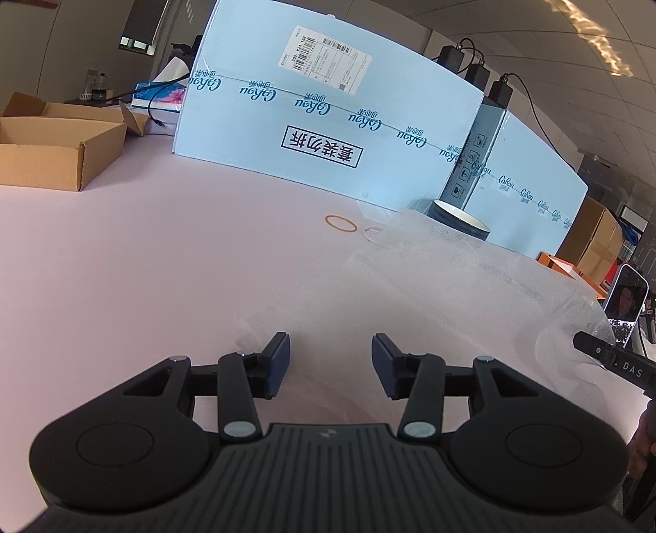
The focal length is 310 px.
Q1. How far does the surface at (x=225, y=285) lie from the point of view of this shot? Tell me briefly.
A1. The camera is 20.6 cm from the surface at (x=225, y=285).

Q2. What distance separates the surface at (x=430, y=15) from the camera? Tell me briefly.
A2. It's roughly 283.6 cm from the lens.

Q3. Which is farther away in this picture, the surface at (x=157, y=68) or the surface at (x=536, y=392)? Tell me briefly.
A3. The surface at (x=157, y=68) is farther.

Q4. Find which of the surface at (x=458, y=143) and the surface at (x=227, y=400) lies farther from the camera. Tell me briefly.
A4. The farther one is the surface at (x=458, y=143).

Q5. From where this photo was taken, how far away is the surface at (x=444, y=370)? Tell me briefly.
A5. I'd estimate 9.1 cm.

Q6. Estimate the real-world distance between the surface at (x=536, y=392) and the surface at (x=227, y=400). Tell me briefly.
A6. Somewhere around 8.4 cm.

